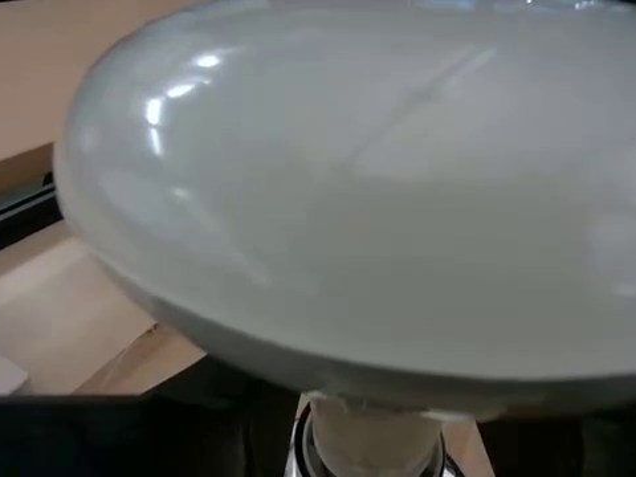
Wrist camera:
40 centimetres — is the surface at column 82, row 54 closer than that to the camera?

No.

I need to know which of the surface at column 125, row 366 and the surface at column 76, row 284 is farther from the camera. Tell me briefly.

Looks like the surface at column 76, row 284.

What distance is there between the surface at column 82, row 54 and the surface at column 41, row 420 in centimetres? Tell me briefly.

Close to 67.1 centimetres.

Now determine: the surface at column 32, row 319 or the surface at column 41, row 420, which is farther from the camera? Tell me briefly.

The surface at column 32, row 319, I'd say.

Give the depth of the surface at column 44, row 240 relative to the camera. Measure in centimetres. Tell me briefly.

Somewhere near 29.0 centimetres.

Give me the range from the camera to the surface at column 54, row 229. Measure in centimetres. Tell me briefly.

It's about 30.0 centimetres away.

